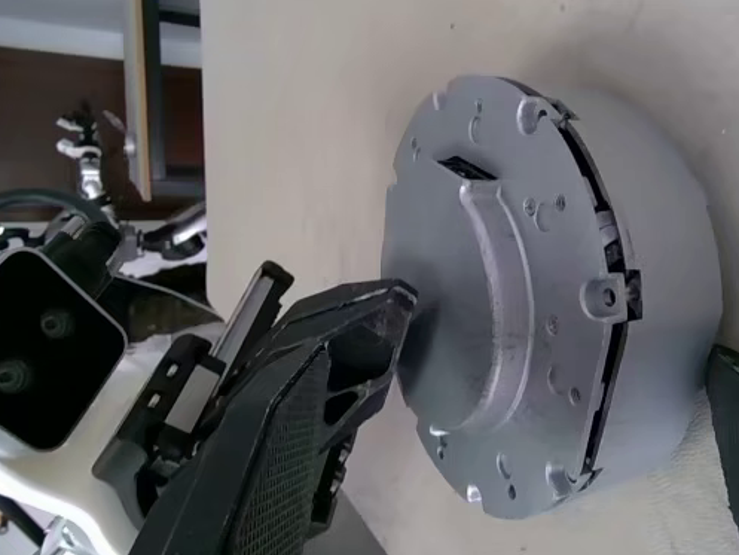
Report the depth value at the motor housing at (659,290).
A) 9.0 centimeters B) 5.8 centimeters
A)
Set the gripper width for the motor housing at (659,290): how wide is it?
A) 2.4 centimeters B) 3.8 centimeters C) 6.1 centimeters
C)
